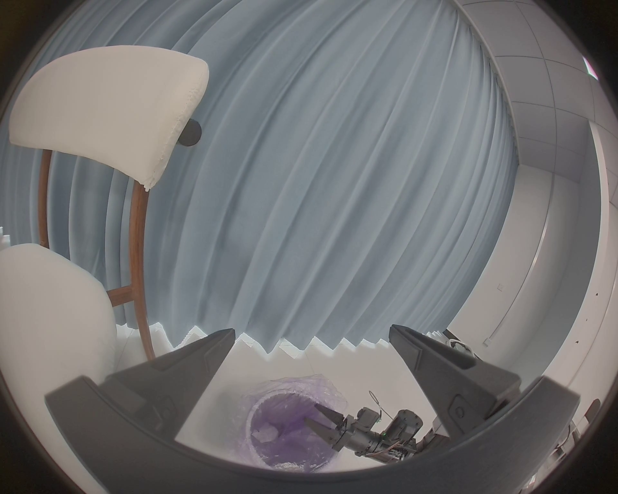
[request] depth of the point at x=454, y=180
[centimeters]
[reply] 68.0 centimeters
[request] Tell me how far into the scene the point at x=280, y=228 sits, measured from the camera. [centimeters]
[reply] 53.6 centimeters
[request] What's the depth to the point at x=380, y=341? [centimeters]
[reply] 111.1 centimeters
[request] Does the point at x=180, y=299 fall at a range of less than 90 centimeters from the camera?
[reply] yes
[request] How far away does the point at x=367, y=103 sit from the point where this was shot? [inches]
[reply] 16.9 inches
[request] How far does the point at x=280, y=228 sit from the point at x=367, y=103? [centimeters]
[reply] 52.5 centimeters
